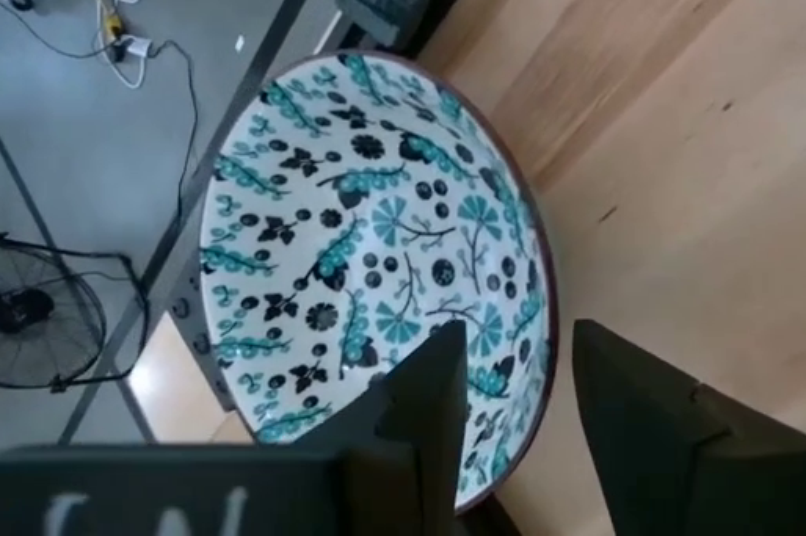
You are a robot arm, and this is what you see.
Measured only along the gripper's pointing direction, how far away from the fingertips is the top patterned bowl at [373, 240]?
0.064 m.

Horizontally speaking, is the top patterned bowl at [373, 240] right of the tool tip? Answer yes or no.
no

